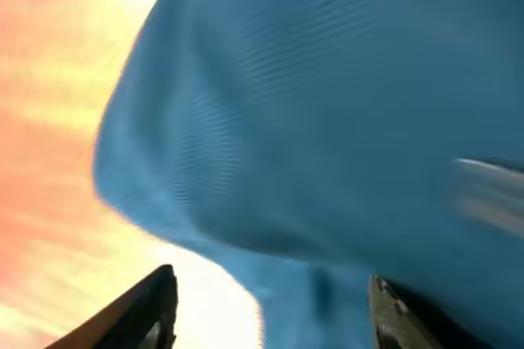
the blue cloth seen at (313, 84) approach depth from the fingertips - 5.0 centimeters
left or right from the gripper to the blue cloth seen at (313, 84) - right
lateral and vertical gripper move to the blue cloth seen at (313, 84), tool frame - right 1.4 centimeters, then up 4.4 centimeters
